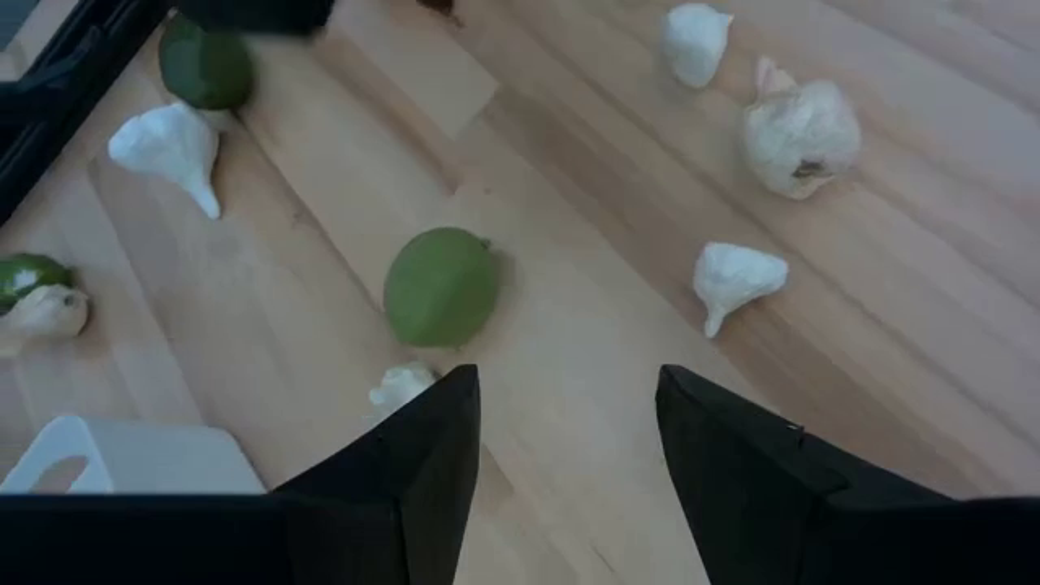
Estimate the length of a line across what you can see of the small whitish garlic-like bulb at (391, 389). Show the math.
Real size ~ 3.2 cm
Endpoints: (372, 404), (426, 365)
Size in the image = sqrt((426 - 372)**2 + (404 - 365)**2) = 67 px
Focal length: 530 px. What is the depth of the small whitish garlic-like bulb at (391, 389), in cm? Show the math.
Distance from the camera = focal length * real size / size in the image = 530 * 3.2 / 67 = 25.3 cm
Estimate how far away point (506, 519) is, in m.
0.24
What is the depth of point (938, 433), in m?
0.19
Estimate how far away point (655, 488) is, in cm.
22.2
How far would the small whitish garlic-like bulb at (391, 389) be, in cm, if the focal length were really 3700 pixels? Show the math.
Distance from the camera = focal length * real size / size in the image = 3700 * 3.2 / 67 = 176.7 cm
